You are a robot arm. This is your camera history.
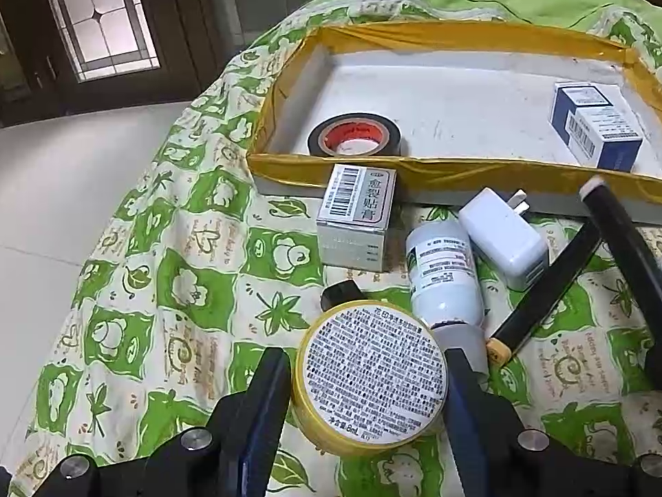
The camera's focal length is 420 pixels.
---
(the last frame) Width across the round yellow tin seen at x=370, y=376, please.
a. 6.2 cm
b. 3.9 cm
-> b. 3.9 cm
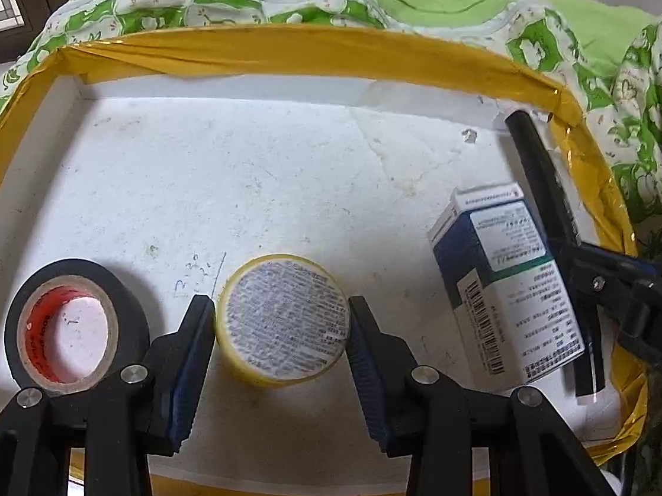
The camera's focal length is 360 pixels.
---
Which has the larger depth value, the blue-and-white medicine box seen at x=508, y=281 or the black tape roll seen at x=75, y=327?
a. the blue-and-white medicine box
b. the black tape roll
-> b. the black tape roll
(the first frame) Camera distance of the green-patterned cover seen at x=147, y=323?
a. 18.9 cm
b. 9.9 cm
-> a. 18.9 cm
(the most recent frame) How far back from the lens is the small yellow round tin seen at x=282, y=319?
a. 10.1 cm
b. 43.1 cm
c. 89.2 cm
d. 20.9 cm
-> a. 10.1 cm
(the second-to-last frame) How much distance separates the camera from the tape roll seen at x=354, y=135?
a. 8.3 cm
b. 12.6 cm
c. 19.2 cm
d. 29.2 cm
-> d. 29.2 cm
